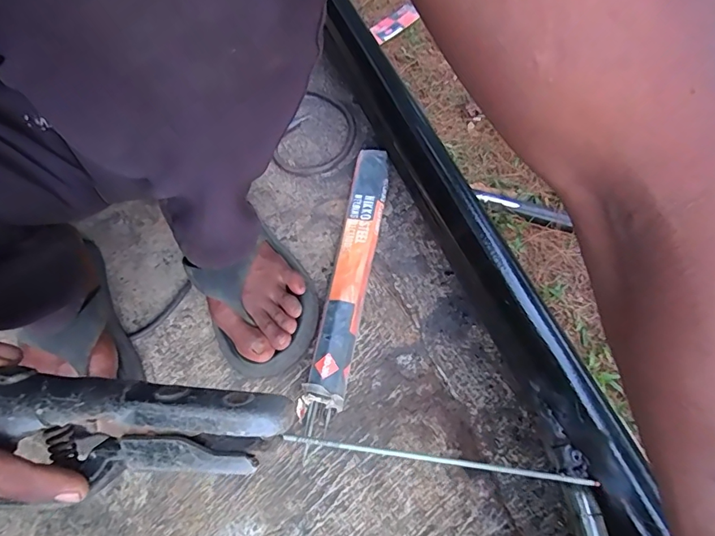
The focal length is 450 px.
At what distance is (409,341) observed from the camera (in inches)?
18.18

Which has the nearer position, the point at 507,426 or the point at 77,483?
the point at 77,483

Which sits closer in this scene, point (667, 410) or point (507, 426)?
point (667, 410)

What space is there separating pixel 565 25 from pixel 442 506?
0.385 metres

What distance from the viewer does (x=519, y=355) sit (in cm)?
38.0

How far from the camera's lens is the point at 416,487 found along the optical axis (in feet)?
1.312

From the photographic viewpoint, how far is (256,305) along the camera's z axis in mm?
445

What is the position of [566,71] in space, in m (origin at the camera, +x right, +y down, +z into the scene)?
(0.061, -0.057, 0.131)

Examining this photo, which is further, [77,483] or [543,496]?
[543,496]

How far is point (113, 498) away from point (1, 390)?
249 millimetres

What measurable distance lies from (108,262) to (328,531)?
38.5 centimetres

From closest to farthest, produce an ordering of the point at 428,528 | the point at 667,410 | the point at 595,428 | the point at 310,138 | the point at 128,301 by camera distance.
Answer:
the point at 667,410 < the point at 595,428 < the point at 428,528 < the point at 128,301 < the point at 310,138

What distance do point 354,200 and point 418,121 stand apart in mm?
110

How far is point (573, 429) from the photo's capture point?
13.13 inches

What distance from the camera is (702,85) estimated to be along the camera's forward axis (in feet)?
0.440

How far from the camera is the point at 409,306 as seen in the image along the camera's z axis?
0.478 m

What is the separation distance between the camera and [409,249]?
511mm

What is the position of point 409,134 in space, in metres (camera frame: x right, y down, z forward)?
(0.055, -0.142, 0.478)

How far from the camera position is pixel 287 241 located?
1.737ft

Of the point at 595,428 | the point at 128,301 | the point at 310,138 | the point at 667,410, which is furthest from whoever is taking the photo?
the point at 310,138

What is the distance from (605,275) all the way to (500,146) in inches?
41.52

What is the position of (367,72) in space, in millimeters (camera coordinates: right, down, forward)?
(12, -230, 527)

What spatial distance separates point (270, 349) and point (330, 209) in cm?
19.1
